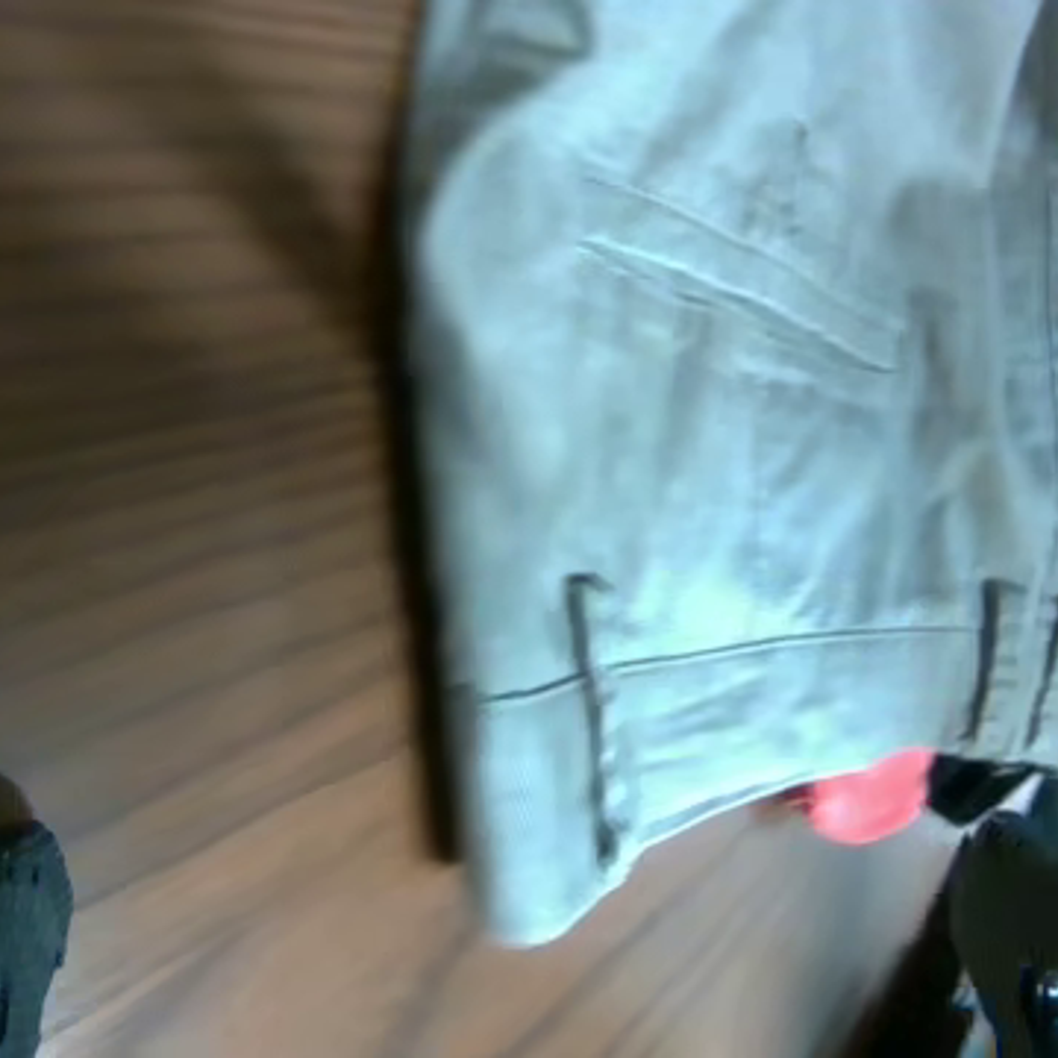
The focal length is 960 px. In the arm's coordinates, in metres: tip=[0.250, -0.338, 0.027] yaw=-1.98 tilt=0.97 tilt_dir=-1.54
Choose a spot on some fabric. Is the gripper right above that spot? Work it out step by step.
Fabric: pixel (786, 216)
Spot straight below the gripper: (263, 785)
Gap right in the picture ≈ 0.129 m
Gap up in the picture ≈ 0.091 m
Picture right, in the arm's axes = (cos(yaw), sin(yaw)) = (cos(-1.98), sin(-1.98)) = (-0.398, -0.917)
Picture up, in the arm's axes = (-sin(yaw), cos(yaw)) = (0.917, -0.398)
Move = gap right × picture right + gap up × picture up = 0.129 × (-0.398, -0.917) + 0.091 × (0.917, -0.398) = (0.032, -0.155) m
Target = tip + move = (0.250, -0.338) + (0.032, -0.155) = (0.282, -0.493) m
Distance to move = √(0.032² + (-0.155)²) = 0.158 m
Lined up (within 0.02 m)? 0.158 ≥ 0.02, so no
